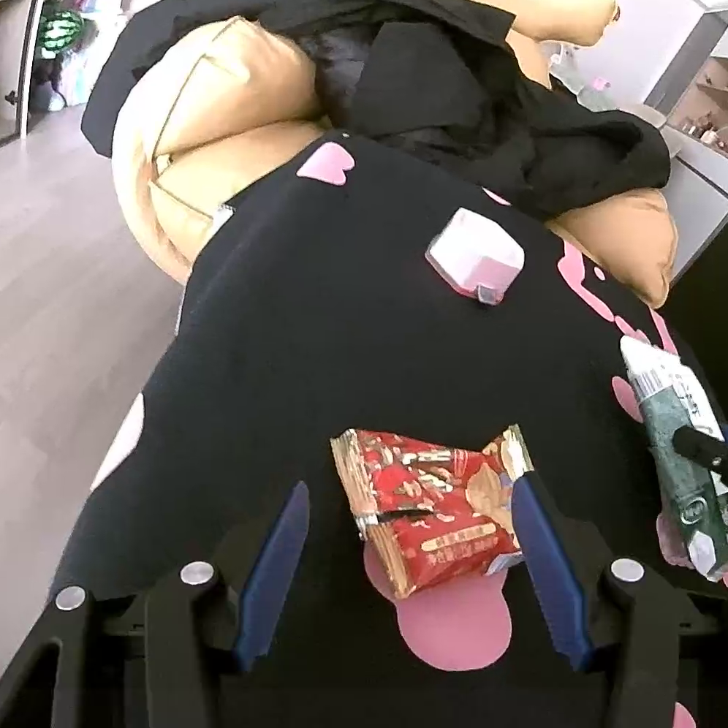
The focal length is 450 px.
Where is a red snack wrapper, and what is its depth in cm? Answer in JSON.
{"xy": [438, 507], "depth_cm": 15.5}
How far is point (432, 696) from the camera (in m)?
0.125
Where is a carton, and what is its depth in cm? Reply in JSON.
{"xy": [666, 416], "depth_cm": 25.6}
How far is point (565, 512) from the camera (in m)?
0.216
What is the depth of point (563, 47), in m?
2.140
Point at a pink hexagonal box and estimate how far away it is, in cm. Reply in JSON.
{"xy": [475, 253], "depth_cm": 28.0}
